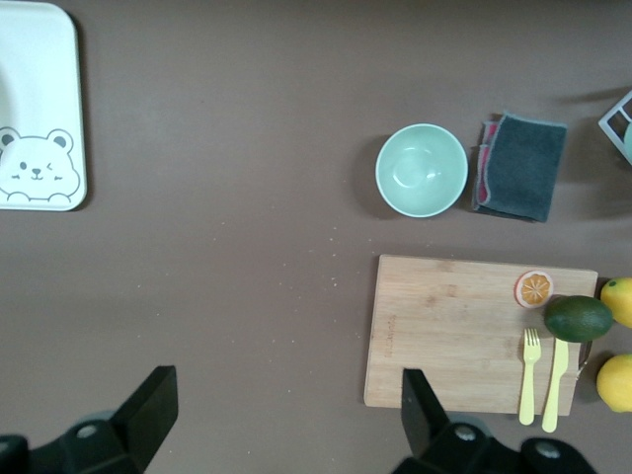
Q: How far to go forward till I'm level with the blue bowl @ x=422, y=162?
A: approx. 383 millimetres
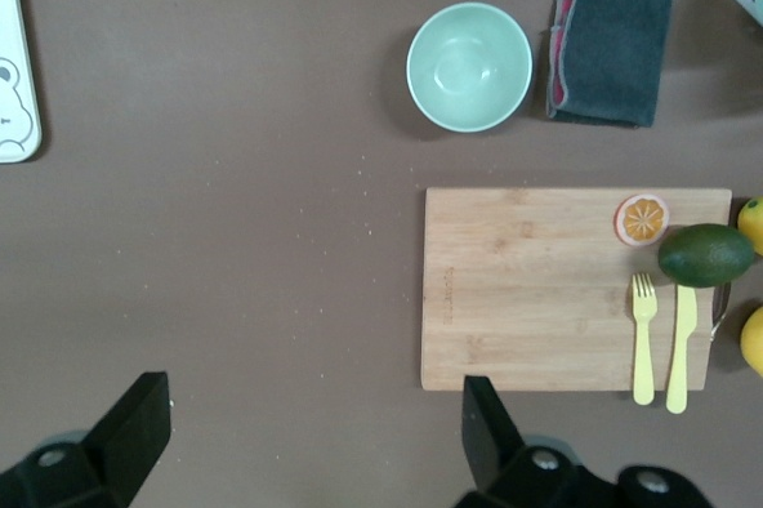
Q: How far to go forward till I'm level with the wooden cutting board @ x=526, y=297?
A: approx. 388 millimetres
